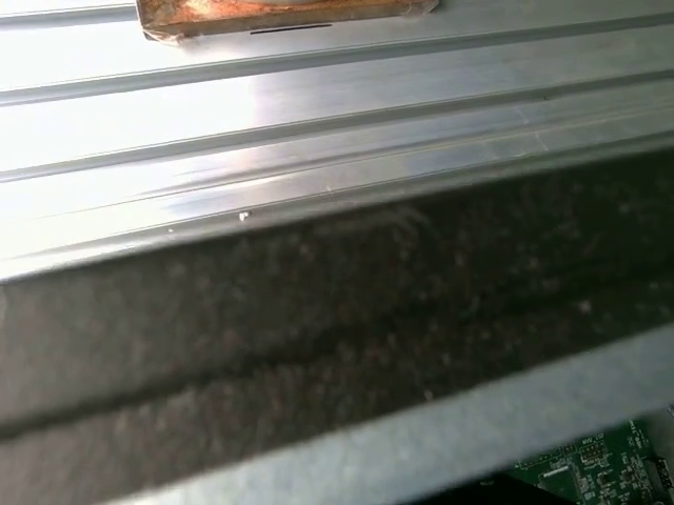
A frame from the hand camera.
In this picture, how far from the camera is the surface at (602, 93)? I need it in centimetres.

I'd say 25.2 cm.

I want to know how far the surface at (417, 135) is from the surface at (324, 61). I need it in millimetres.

They're about 64 mm apart.

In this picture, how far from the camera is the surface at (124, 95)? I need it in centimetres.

Roughly 20.4 cm.

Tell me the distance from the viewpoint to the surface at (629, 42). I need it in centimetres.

26.3 cm, roughly.

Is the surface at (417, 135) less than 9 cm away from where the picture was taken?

no

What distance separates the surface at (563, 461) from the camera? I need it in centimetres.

I'd say 17.9 cm.

